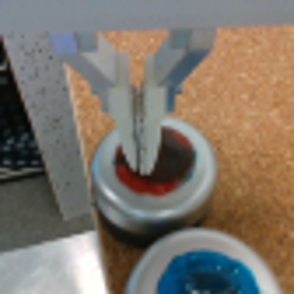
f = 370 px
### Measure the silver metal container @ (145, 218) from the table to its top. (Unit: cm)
About 3.9 centimeters.

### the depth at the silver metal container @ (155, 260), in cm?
About 15.7 centimeters.

